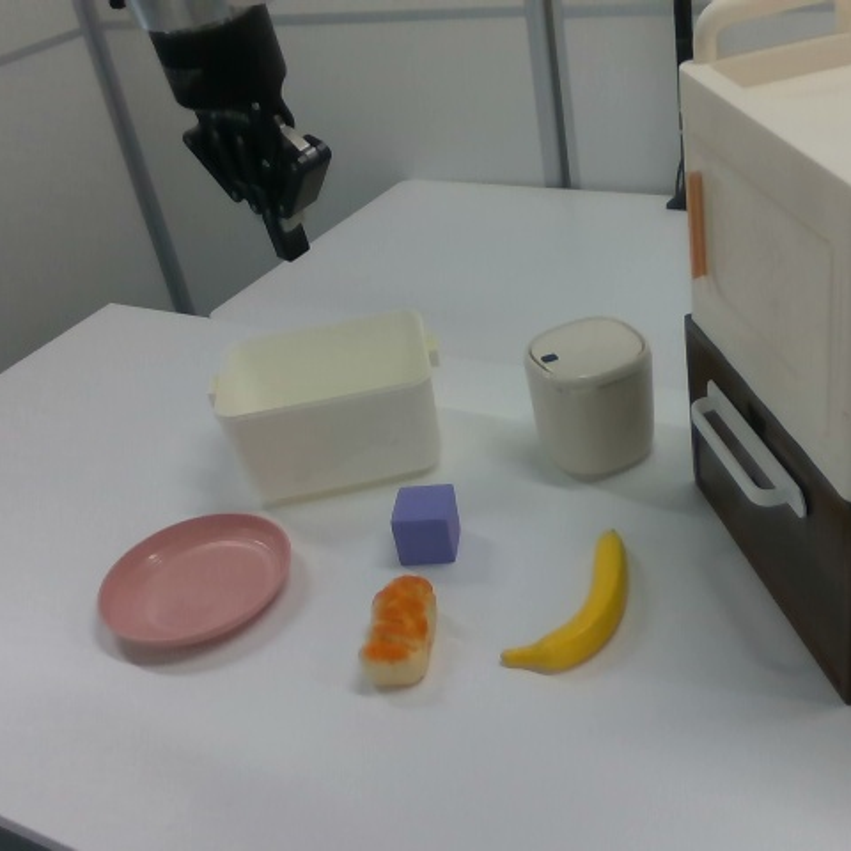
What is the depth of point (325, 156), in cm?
70.6
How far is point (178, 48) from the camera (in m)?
0.654
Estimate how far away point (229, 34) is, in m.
0.653
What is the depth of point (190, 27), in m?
0.652
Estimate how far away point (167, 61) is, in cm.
66.8
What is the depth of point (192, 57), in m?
0.656
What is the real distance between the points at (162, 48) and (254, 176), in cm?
9.9
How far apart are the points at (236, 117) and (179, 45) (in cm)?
6.4
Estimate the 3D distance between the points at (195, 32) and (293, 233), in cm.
14.6
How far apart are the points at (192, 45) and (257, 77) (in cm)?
4.3
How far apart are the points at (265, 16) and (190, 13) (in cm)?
5.4
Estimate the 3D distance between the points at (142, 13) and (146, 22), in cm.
0.5
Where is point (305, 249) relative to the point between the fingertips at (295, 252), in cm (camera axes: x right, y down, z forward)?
1.0, -0.1, -1.1
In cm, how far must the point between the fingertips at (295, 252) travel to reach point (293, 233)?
2.8
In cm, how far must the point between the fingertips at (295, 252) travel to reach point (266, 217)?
3.7
